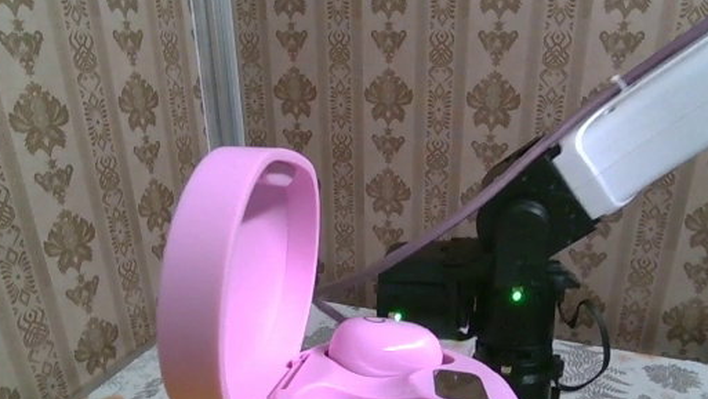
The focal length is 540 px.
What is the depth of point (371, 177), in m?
0.78
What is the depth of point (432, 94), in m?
0.70
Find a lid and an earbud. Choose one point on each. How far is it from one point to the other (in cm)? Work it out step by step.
Lid: pixel (213, 341), depth ≈ 7.7 cm
Earbud: pixel (371, 345), depth ≈ 9.7 cm
Offset across the image ≈ 2.3 cm
Depth offset = 9.7 - 7.7 = 2.0 cm
Total distance = sqrt(offset across the image^2 + depth offset^2) = sqrt(2.3^2 + 2.0^2) = 3.0 cm
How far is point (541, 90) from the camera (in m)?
0.66
